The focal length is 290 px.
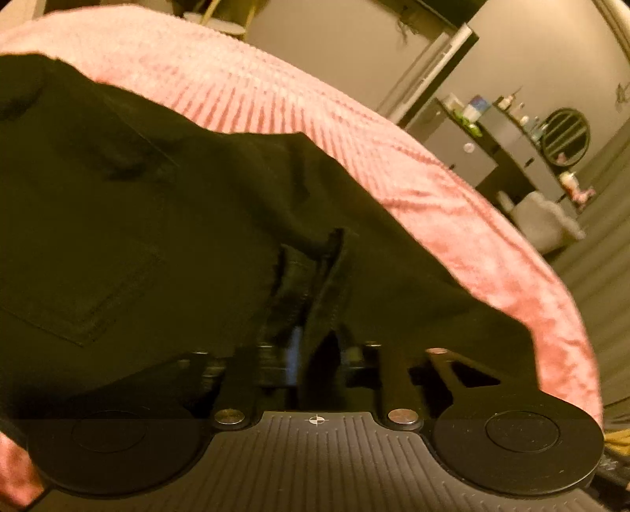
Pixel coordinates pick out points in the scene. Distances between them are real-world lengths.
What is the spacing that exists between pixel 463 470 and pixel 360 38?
1.86m

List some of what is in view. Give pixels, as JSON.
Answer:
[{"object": "pants", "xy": [117, 205]}, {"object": "round mirror", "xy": [567, 136]}]

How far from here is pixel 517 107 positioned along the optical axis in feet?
4.19

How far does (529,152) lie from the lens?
3.854ft

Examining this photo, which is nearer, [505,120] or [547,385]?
[547,385]

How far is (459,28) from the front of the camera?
1074 mm

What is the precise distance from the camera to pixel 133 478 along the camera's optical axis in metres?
0.04

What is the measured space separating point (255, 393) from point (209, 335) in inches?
2.05

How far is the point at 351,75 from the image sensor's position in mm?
1508

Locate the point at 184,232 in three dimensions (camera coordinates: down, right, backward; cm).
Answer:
(-1.4, -6.4, -13.4)

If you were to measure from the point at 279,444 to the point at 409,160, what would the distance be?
0.44 m

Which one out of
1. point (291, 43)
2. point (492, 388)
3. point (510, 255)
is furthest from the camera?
point (291, 43)

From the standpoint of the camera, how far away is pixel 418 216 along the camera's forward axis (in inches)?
12.36

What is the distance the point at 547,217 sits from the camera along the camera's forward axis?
1158 millimetres

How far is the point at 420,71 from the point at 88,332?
6.007ft

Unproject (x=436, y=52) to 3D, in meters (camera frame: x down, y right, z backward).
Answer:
(-1.159, 0.673, -1.247)

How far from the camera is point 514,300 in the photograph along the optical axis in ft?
1.15

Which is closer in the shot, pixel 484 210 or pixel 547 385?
pixel 547 385
